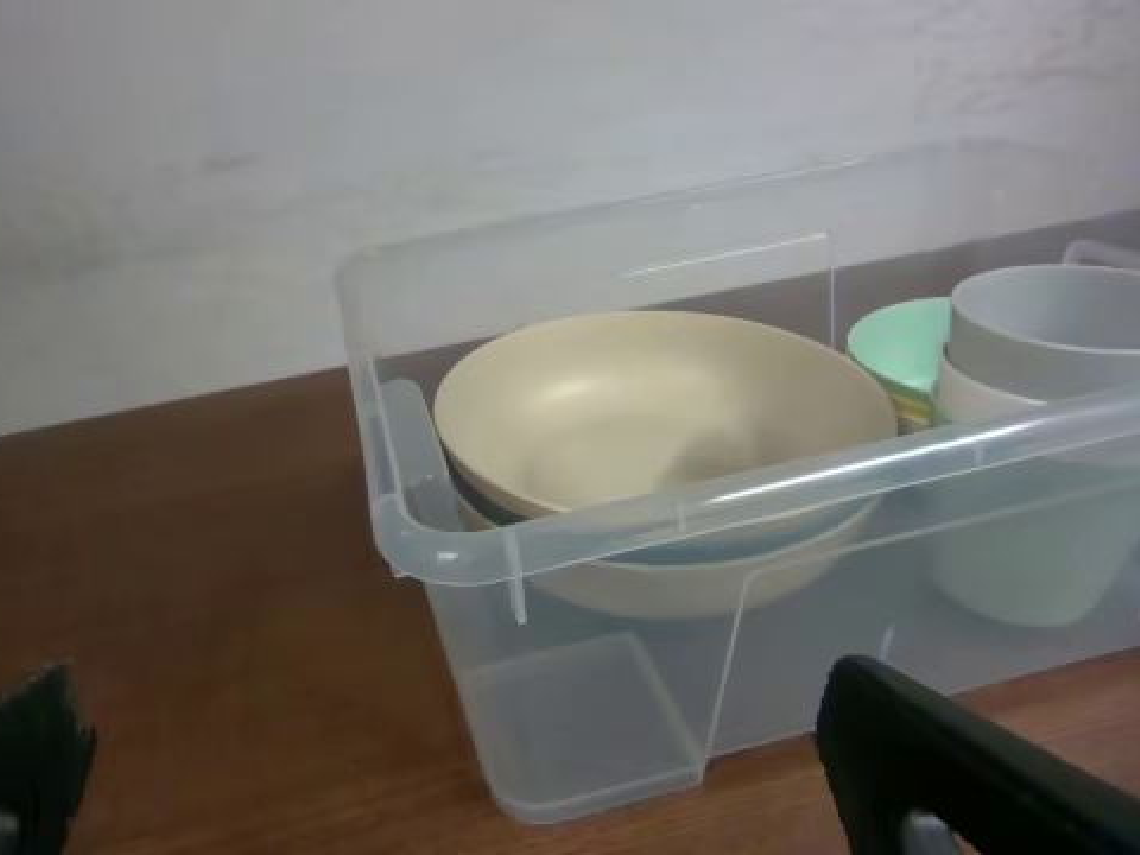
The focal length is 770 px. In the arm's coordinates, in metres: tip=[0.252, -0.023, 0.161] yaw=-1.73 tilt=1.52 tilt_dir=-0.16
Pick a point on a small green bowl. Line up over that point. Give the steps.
Small green bowl: at (898, 336)
Spot straight below the gripper: below the image
Offset right in the image ~ 0.211 m
Offset up in the image ~ 0.295 m
Image right, in the arm's axes = (cos(yaw), sin(yaw)) = (cos(-1.73), sin(-1.73)) = (-0.159, -0.987)
Image up, in the arm's axes = (-sin(yaw), cos(yaw)) = (0.987, -0.159)
Move = offset right * image right + offset up * image up = 0.211 * (-0.159, -0.987) + 0.295 * (0.987, -0.159) = (0.258, -0.255) m
New position = tip + move = (0.252, -0.023) + (0.258, -0.255) = (0.510, -0.278) m
Length of the move = sqrt(0.258**2 + (-0.255)**2) = 0.363 m
Already lined up (within 0.02 m)? 0.363 >= 0.02, so no
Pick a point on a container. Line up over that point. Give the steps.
Container: at (613, 699)
Spot straight below the gripper: below the image
Offset right in the image ~ 0.033 m
Offset up in the image ~ 0.098 m
Image right, in the arm's axes = (cos(yaw), sin(yaw)) = (cos(-1.73), sin(-1.73)) = (-0.159, -0.987)
Image up, in the arm's axes = (-sin(yaw), cos(yaw)) = (0.987, -0.159)
Move = offset right * image right + offset up * image up = 0.033 * (-0.159, -0.987) + 0.098 * (0.987, -0.159) = (0.091, -0.048) m
New position = tip + move = (0.252, -0.023) + (0.091, -0.048) = (0.343, -0.071) m
Length of the move = sqrt(0.091**2 + (-0.048)**2) = 0.103 m
Already lined up (within 0.02 m)? 0.103 >= 0.02, so no
